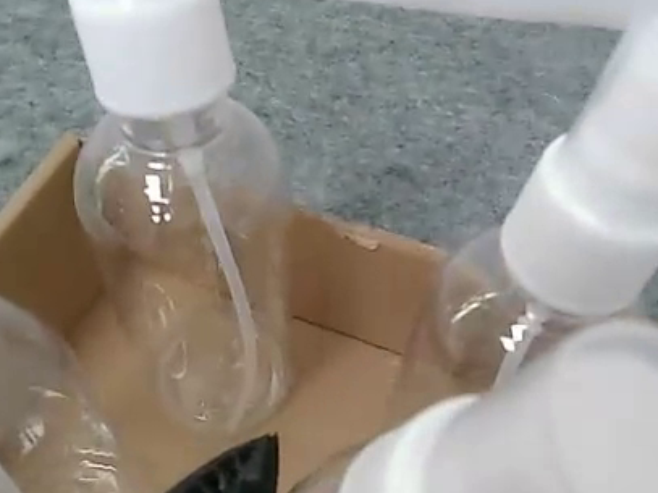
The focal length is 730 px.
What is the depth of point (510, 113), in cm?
29.9
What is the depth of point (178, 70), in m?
0.122
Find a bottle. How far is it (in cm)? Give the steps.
Pixel: (181, 193)
Endpoints: (74, 185), (283, 180)
Size in the image = sqrt((283 - 74)^2 + (185 - 180)^2) = 209 px
True size ≈ 4.1 cm
Depth = focal length * true size / size in the image = 730 * 4.1 / 209 = 14.3 cm
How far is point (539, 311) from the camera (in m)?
0.128
